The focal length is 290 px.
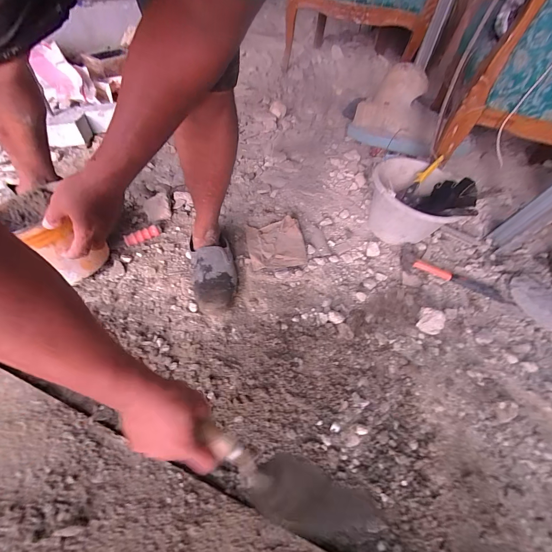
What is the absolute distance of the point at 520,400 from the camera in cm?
56.4

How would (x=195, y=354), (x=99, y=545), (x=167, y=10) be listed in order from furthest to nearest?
(x=195, y=354), (x=99, y=545), (x=167, y=10)

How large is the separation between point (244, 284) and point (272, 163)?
20.93 inches

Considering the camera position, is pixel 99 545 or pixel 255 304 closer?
pixel 99 545

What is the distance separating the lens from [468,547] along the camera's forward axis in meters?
0.432

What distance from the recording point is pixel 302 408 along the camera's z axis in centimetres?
53.6

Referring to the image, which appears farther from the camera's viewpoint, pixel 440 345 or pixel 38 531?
pixel 440 345

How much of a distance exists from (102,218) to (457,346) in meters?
0.731

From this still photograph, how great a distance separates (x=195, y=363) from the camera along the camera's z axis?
575 millimetres

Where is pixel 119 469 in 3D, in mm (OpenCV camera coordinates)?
(-241, 298, 442)

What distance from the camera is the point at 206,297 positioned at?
0.635m

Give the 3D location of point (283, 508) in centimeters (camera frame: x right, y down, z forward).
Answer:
(1.0, 28.3, 35.0)

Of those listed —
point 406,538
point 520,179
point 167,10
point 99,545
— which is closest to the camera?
point 167,10

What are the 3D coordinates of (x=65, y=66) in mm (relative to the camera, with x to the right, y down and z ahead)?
(-878, -871, 1198)

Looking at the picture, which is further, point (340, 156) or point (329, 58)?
point (329, 58)

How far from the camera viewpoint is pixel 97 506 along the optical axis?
410mm

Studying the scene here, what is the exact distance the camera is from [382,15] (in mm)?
1312

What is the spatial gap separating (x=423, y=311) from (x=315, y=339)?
250 mm

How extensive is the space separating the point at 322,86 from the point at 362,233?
1080mm

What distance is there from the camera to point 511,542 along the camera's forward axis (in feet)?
1.449

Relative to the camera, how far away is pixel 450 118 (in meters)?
0.756

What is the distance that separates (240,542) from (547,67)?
1044 millimetres

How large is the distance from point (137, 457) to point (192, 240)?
445 millimetres
